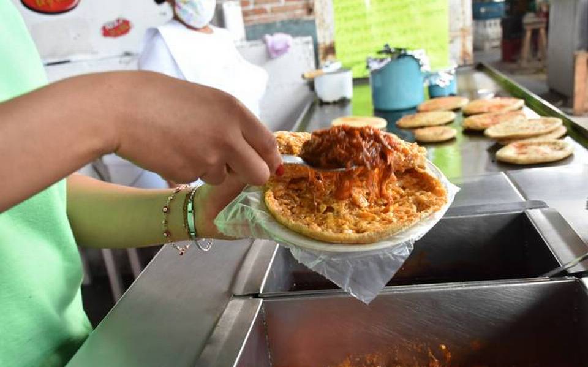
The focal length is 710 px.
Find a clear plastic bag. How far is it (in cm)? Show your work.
Pixel: (330, 256)
Edges: (214, 223), (409, 254)
Apparent size = √((409 − 214)² + (254 − 223)²) = 197 px
True size ≈ 18.9 cm
Distance from the camera = focal length × true size ÷ apparent size = 710 × 18.9 ÷ 197 = 68.1 cm
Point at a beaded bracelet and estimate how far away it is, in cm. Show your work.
Pixel: (166, 222)
Edges: (174, 189), (180, 254)
Apparent size = √((180 − 174)² + (254 − 189)²) = 65 px
True size ≈ 7.5 cm
Distance from the camera = focal length × true size ÷ apparent size = 710 × 7.5 ÷ 65 = 81.9 cm
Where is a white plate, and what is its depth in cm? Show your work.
Pixel: (385, 243)
Edges: (275, 239), (446, 210)
Apparent size = √((446 − 275)² + (239 − 210)²) = 173 px
True size ≈ 16.9 cm
Distance from the camera = focal length × true size ÷ apparent size = 710 × 16.9 ÷ 173 = 69.4 cm
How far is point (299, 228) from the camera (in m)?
0.71
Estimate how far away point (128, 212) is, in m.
0.82
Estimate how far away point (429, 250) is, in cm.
94.1
